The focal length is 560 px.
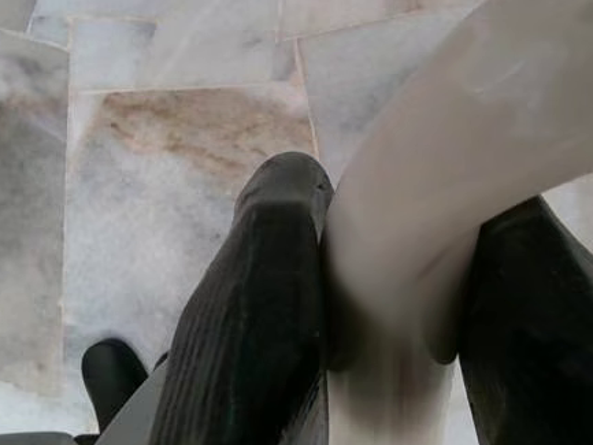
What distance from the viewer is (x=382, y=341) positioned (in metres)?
0.073

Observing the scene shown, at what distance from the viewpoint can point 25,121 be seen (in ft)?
2.385

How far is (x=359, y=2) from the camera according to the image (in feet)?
2.168

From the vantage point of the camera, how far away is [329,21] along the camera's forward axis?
0.667 m

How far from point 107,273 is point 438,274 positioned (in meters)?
0.701

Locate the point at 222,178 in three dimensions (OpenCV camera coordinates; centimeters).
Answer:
(-9.0, -5.5, 68.2)

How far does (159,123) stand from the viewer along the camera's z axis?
0.694 m

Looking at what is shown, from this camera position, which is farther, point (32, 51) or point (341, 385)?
point (32, 51)

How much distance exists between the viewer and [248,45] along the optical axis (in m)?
0.680

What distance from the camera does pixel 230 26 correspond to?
683 millimetres

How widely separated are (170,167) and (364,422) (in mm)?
635

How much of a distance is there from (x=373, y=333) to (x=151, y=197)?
0.654 meters

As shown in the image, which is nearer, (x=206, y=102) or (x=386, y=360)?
(x=386, y=360)

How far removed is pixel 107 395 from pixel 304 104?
0.414 metres

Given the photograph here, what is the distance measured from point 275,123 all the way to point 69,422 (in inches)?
17.71

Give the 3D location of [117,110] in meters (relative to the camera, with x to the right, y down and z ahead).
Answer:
(-0.226, -0.143, 0.704)

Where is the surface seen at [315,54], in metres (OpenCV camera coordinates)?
(0.023, -0.208, 0.667)

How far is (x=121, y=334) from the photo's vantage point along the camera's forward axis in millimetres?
715

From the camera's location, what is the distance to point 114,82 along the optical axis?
0.704m

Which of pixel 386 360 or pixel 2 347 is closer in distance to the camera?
pixel 386 360

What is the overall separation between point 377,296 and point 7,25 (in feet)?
2.682
